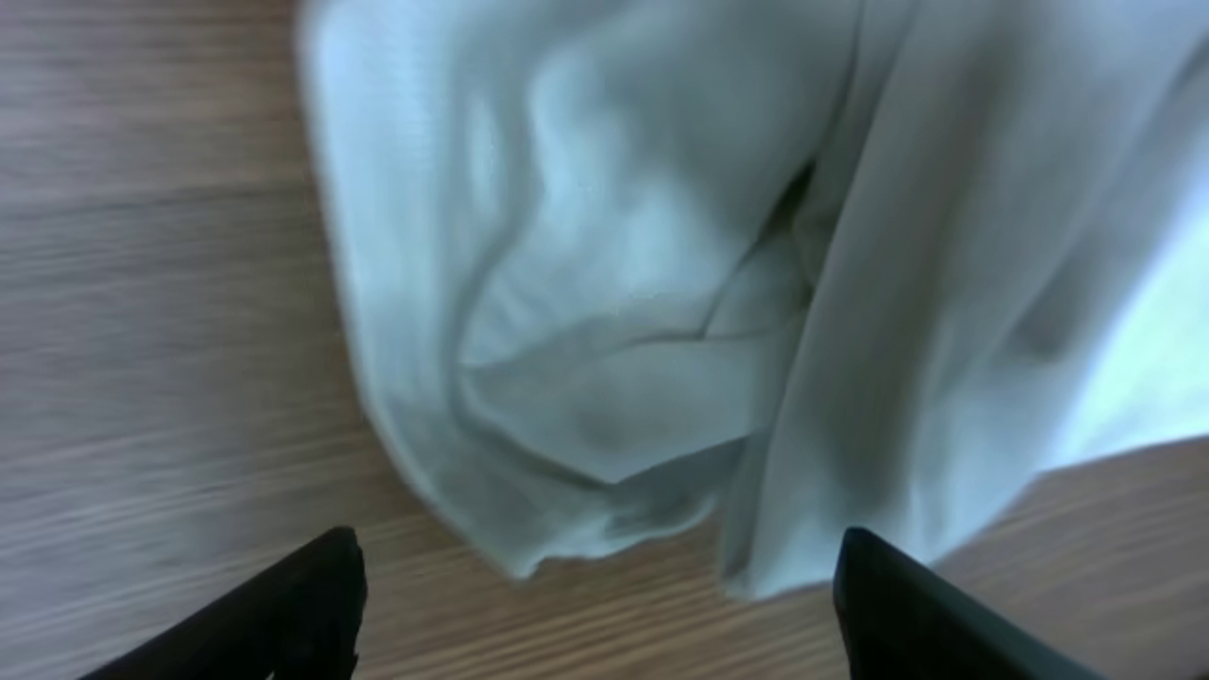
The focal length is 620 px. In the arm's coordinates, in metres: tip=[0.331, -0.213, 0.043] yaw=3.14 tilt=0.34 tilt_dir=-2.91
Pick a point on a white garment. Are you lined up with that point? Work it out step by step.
White garment: at (628, 365)
Going straight down, the gripper lands at: (528, 411)
Gap right in the picture ~ 0.025 m
Gap up in the picture ~ 0.008 m
Picture right, in the arm's axes = (cos(yaw), sin(yaw)) = (cos(3.14), sin(3.14)) = (-1.000, 0.002)
Picture up, in the arm's axes = (-sin(yaw), cos(yaw)) = (-0.002, -1.000)
Move = gap right * picture right + gap up * picture up = 0.025 * (-1.000, 0.002) + 0.008 * (-0.002, -1.000) = (-0.025, -0.008) m
New position = tip + move = (0.331, -0.213) + (-0.025, -0.008) = (0.306, -0.221) m
Length of the move = sqrt((-0.025)**2 + (-0.008)**2) = 0.026 m
Lined up (within 0.02 m)? 0.026 >= 0.02, so no
